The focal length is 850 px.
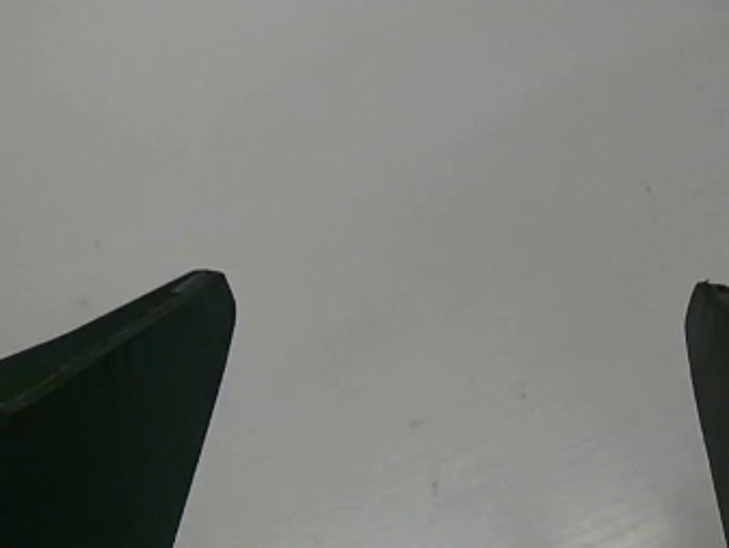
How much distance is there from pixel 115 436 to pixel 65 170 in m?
0.385

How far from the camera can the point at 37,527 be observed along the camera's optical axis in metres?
0.098

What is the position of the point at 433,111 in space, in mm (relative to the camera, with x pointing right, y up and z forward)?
(34, 80, 416)

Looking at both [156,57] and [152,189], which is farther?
[156,57]

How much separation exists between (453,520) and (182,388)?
0.229m

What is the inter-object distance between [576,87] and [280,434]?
21.0 cm

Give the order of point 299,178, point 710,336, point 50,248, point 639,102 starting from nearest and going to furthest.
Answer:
point 710,336
point 639,102
point 299,178
point 50,248

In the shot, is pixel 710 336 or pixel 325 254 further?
pixel 325 254

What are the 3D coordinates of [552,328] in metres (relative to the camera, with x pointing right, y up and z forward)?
(0.080, -0.023, 0.358)

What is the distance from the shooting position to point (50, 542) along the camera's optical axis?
10.1 centimetres

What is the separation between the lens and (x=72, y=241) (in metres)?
0.452

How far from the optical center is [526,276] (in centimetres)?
37.0

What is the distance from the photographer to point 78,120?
48.3 centimetres

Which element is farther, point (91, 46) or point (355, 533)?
point (91, 46)

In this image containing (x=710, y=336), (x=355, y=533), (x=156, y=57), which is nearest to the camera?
(x=710, y=336)

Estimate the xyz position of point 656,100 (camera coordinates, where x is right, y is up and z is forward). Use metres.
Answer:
(0.137, 0.081, 0.381)

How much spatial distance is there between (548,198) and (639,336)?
77 mm

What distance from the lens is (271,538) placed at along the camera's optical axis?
364mm

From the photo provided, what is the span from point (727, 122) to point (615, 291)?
0.318ft

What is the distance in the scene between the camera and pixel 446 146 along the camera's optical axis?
16.01 inches

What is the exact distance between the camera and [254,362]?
396 millimetres

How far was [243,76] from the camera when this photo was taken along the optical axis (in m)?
0.460
